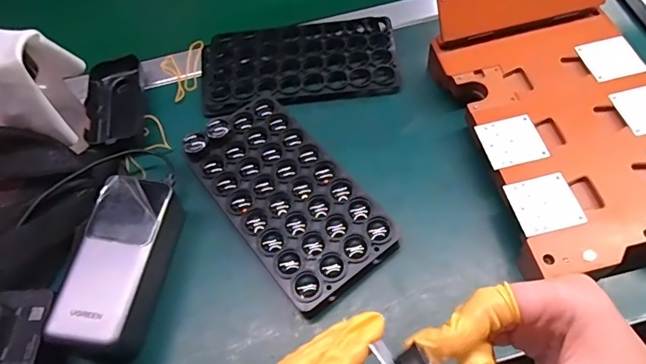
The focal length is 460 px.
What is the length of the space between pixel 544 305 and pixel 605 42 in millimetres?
316

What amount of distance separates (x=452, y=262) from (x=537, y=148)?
0.116 metres

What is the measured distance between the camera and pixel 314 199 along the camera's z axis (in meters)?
0.384

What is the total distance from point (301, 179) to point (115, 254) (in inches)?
6.05

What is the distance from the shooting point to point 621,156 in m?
0.356

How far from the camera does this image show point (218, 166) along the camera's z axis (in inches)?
16.15

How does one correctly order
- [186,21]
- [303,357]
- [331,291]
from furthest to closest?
[186,21] > [331,291] > [303,357]

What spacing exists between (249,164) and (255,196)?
0.110 feet

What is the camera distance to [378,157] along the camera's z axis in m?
0.430

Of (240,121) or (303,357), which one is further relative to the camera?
(240,121)

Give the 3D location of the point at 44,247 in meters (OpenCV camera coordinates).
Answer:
(-0.225, 0.053, 0.381)

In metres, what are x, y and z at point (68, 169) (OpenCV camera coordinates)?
(-0.227, -0.011, 0.419)

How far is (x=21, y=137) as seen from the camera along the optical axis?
0.398 m

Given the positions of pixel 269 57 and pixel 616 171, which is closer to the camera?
pixel 616 171

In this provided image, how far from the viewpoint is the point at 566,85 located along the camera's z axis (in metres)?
0.397

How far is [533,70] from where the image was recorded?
409 mm

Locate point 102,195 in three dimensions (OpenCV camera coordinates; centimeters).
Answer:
(-17.3, 1.0, 36.8)

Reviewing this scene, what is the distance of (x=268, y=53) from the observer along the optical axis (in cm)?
48.8

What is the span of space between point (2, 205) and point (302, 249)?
10.12 inches

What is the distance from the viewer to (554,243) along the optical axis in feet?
1.075

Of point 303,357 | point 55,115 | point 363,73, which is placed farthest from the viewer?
point 363,73

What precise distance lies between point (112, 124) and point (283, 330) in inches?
10.66

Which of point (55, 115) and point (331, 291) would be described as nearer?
point (331, 291)
